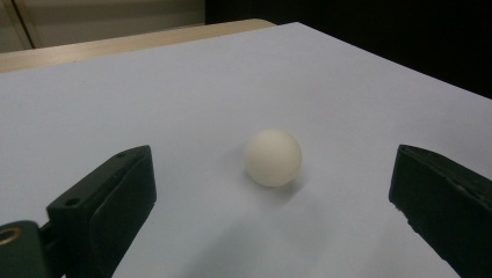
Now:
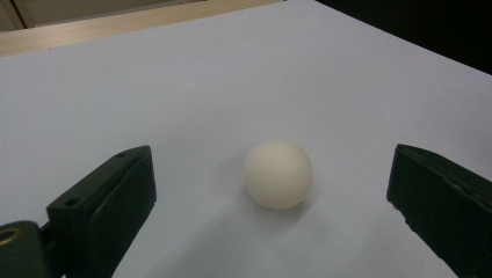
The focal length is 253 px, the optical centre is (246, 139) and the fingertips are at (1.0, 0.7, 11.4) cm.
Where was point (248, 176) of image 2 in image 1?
[248, 161]
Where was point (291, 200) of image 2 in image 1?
[285, 178]
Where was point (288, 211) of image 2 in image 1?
[282, 189]
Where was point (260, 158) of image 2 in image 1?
[258, 142]
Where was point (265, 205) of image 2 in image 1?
[262, 183]
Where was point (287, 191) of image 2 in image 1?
[281, 168]
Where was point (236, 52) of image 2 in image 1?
[235, 66]
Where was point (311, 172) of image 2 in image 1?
[301, 155]
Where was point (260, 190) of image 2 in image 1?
[258, 169]
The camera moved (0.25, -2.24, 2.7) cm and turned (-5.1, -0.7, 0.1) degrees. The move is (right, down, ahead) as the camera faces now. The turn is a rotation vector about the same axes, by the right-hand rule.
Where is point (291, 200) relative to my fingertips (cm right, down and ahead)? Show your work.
In image 1: (285, 178)
Lens distortion: small
Without the rotation = (285, 178) rotated by (5.1, 0.7, -0.1) degrees = (288, 155)
Shift in y = 155 - 200 = -45 px
Pixels from centre = 155 - 139 = 16 px
Depth = (focal length * move down - pixels from centre * move ahead) / shift = (253 * (-2.24) - 16 * 2.7) / (-45) = (-566.72 - 43.2) / (-45) = -609.92 / (-45) = 13.6 cm
Right of the camera = (x - centre x) * depth / focal length = (291 - 246) * 13.6 / 253 = 2.4 cm
Down from the camera = (y - centre y) * depth / focal length = (200 - 139) * 13.6 / 253 = 3.3 cm
Offset = (right, down, depth) - fingertips = (2.4, 3.3, 13.6) - (1.0, 0.7, 11.4) = (1.4, 2.6, 2.2) cm
Would closing now pinch that exact spot? no
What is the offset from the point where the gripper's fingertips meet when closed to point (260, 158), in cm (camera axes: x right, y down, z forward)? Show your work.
In image 1: (258, 142)
Lens distortion: small
Without the rotation = (258, 142) rotated by (5.1, 0.7, -0.1) degrees = (261, 119)
Shift in y = 119 - 158 = -39 px
Pixels from centre = 119 - 139 = -20 px
Depth = (focal length * move down - pixels from centre * move ahead) / shift = (253 * (-2.24) - (-20) * 2.7) / (-39) = (-566.72 - (-54)) / (-39) = -512.72 / (-39) = 13.1 cm
Right of the camera = (x - centre x) * depth / focal length = (260 - 246) * 13.1 / 253 = 0.7 cm
Down from the camera = (y - centre y) * depth / focal length = (158 - 139) * 13.1 / 253 = 1.0 cm
Offset = (right, down, depth) - fingertips = (0.7, 1.0, 13.1) - (1.0, 0.7, 11.4) = (-0.3, 0.3, 1.7) cm
Would closing now pinch that exact spot? no
